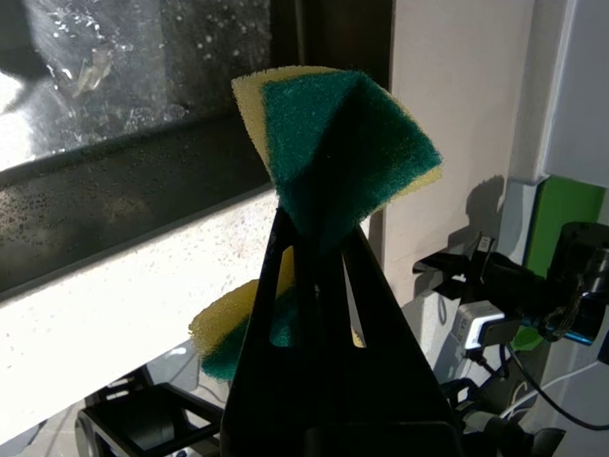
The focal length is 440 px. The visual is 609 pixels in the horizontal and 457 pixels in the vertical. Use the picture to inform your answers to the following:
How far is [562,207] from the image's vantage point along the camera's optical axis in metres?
0.796

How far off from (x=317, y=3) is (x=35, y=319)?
476 mm

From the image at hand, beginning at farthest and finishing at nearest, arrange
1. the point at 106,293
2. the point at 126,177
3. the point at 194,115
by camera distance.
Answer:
1. the point at 194,115
2. the point at 126,177
3. the point at 106,293

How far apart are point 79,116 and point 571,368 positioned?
1213 millimetres

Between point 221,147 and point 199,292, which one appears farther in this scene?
point 221,147

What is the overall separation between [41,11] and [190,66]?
15.5 cm

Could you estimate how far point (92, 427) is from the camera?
717 mm

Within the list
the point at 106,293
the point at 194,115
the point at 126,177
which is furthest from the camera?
the point at 194,115

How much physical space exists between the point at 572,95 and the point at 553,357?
0.768 meters

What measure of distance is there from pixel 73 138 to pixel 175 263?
0.217 m

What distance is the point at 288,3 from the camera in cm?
55.4

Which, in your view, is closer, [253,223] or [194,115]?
[253,223]

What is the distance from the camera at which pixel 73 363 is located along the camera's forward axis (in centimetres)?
29.0

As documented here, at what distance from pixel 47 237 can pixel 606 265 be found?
50.0 cm

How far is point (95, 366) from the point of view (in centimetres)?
30.2

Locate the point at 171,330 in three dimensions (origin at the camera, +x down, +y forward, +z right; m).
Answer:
(0.081, 0.337, -0.105)

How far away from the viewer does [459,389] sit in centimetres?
67.8

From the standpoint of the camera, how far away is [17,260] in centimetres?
28.9

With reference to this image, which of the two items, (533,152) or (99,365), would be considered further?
(533,152)

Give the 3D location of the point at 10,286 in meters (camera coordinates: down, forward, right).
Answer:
(0.037, 0.265, -0.187)

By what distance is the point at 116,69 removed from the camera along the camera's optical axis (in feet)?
1.459

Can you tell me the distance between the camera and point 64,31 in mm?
407

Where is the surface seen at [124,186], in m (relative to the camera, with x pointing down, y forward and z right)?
(-0.038, 0.381, -0.161)
